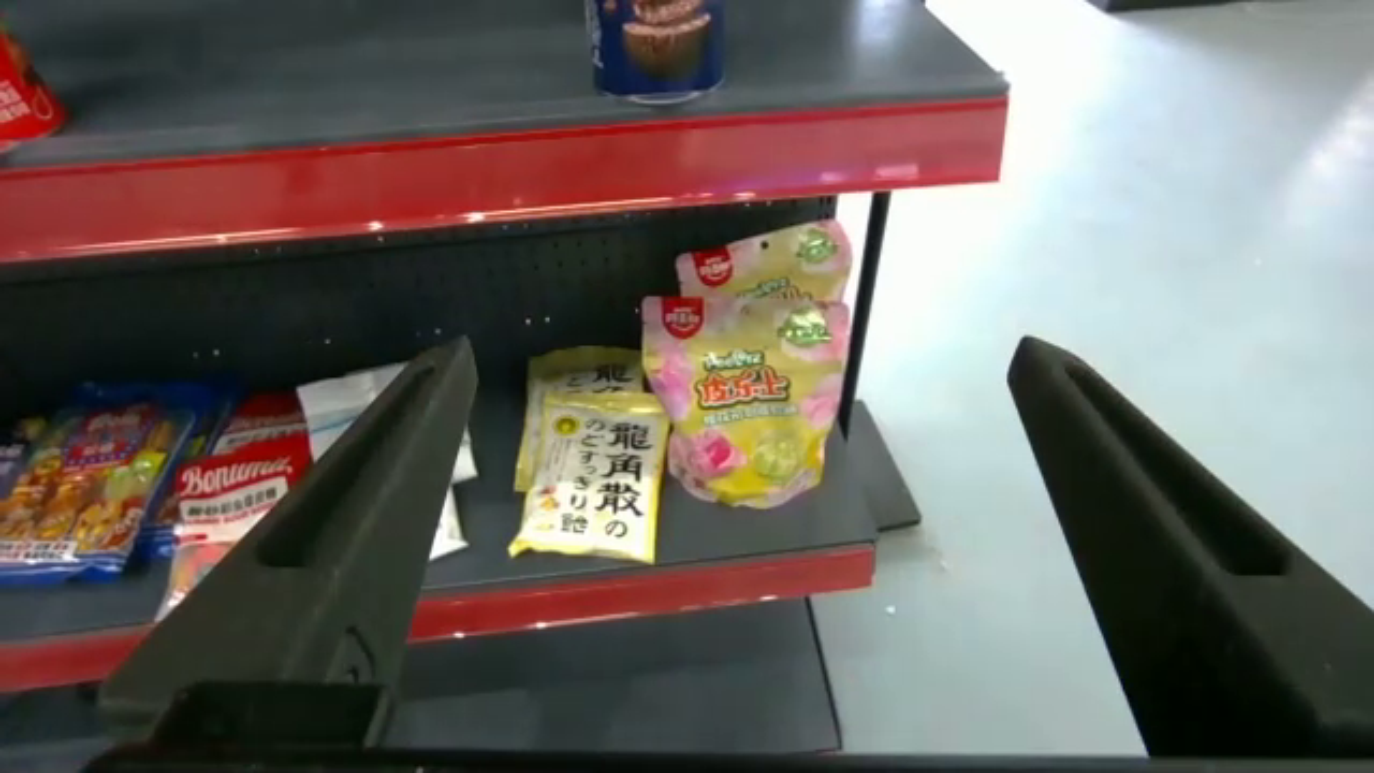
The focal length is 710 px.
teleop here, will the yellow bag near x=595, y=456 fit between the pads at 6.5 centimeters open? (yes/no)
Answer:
No
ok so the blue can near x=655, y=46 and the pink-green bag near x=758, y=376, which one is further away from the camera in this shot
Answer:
The pink-green bag
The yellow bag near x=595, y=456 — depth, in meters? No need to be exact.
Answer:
About 0.70 meters
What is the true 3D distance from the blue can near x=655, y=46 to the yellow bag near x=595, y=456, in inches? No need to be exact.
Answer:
About 18 inches
